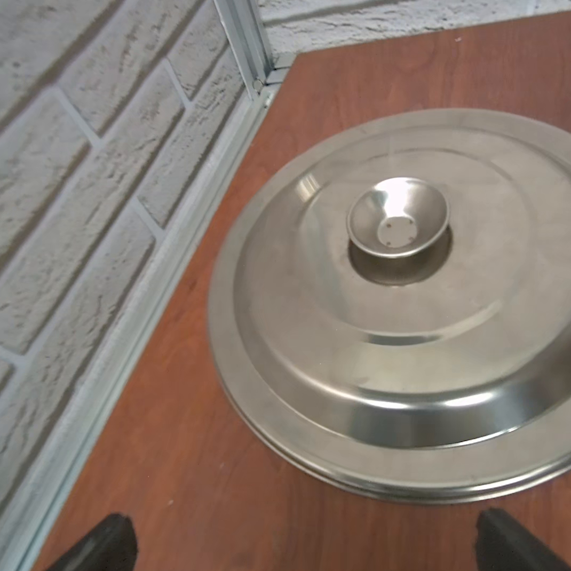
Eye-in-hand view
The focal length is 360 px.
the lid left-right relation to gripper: right
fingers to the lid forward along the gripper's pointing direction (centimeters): 10
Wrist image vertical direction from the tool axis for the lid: up
